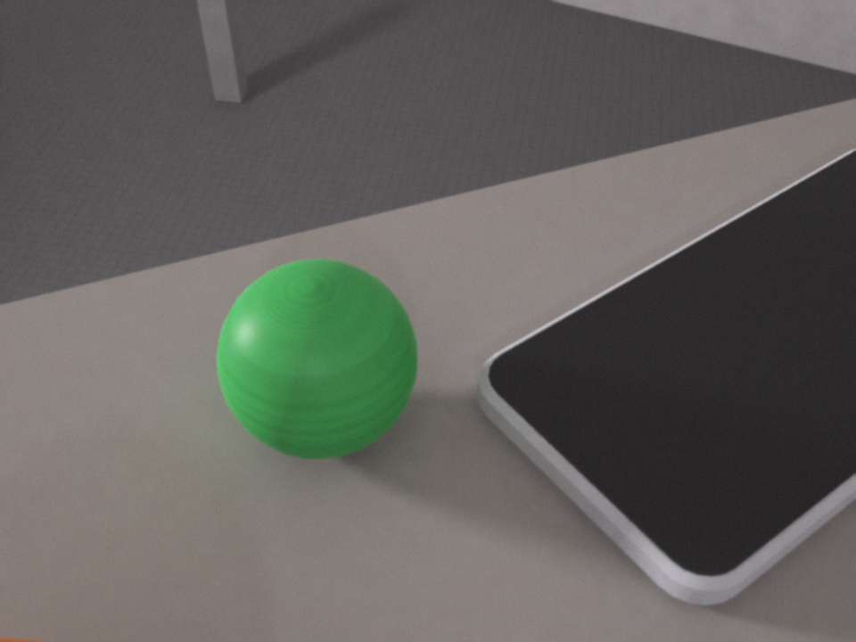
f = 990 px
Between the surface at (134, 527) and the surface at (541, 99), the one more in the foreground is the surface at (134, 527).
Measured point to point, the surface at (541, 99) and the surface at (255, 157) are 64.0 cm apart.
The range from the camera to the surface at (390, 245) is 25.3 cm.
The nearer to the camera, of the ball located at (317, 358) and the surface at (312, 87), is the ball located at (317, 358).
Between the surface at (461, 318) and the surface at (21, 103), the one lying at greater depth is the surface at (21, 103).
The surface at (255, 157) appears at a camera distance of 204.1 cm.
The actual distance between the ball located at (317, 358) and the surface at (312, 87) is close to 212.5 cm.
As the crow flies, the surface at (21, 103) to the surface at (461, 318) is 220.1 cm.
